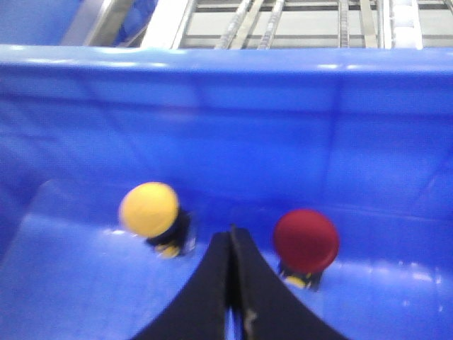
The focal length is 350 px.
Would taping a card over the right half of the image leave the yellow cap located at (148, 208) mostly uncovered? -> yes
If the yellow cap located at (148, 208) and the red cap located at (306, 236) are sorted by x with reverse=True, which ends up last, the yellow cap located at (148, 208) or the red cap located at (306, 236)? -> the yellow cap
If you stood where the camera is, facing the same way, which way, right or left, would you turn your head to look straight at the red cap located at (306, 236)? -> right
